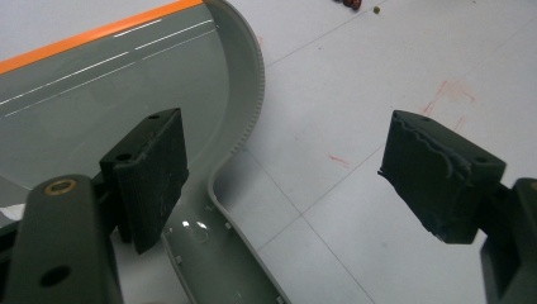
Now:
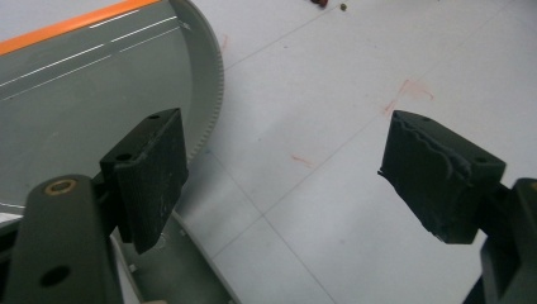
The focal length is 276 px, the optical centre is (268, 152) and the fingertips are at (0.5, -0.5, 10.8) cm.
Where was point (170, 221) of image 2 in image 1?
[212, 216]
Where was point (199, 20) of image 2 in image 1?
[237, 21]
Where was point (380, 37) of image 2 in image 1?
[415, 39]
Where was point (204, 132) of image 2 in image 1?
[244, 131]
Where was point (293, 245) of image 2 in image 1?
[332, 245]
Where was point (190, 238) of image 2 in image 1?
[236, 231]
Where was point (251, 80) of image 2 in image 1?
[286, 80]
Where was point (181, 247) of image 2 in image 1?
[226, 240]
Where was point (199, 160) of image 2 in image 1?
[237, 158]
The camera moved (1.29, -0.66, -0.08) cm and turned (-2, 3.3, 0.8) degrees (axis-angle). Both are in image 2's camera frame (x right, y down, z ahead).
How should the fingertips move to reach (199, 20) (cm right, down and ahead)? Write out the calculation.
In image 1: (237, 21)
Lens distortion: small
With the camera's turn undone = (237, 21) rotated by (2, -3.3, -0.8) degrees = (218, 8)
Parallax in x = 218 - 199 = 19 px
Pixels from centre = 218 - 268 = -50 px
Depth = (focal length * move right - pixels from centre * move ahead) / parallax = (276 * 1.29 - (-50) * (-0.08)) / 19 = (356.04 - 4) / 19 = 352.04 / 19 = 18.5 cm
Right of the camera = (x - centre x) * depth / focal length = (199 - 268) * 18.5 / 276 = -4.6 cm
Down from the camera = (y - centre y) * depth / focal length = (20 - 152) * 18.5 / 276 = -8.8 cm
Offset = (right, down, depth) - fingertips = (-4.6, -8.8, 18.5) - (0.5, -0.5, 10.8) = (-5.1, -8.3, 7.7) cm
Would closing now pinch that exact spot? no
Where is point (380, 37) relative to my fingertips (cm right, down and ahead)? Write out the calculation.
In image 1: (415, 39)
Lens distortion: small
With the camera's turn undone = (415, 39) rotated by (2, -3.3, -0.8) degrees = (396, 29)
Parallax in x = 396 - 380 = 16 px
Pixels from centre = 396 - 268 = 128 px
Depth = (focal length * move right - pixels from centre * move ahead) / parallax = (276 * 1.29 - 128 * (-0.08)) / 16 = (356.04 - (-10.24)) / 16 = 366.28 / 16 = 22.9 cm
Right of the camera = (x - centre x) * depth / focal length = (380 - 268) * 22.9 / 276 = 9.3 cm
Down from the camera = (y - centre y) * depth / focal length = (37 - 152) * 22.9 / 276 = -9.5 cm
Offset = (right, down, depth) - fingertips = (9.3, -9.5, 22.9) - (0.5, -0.5, 10.8) = (8.8, -9.0, 12.1) cm
Would closing now pinch that exact spot? no
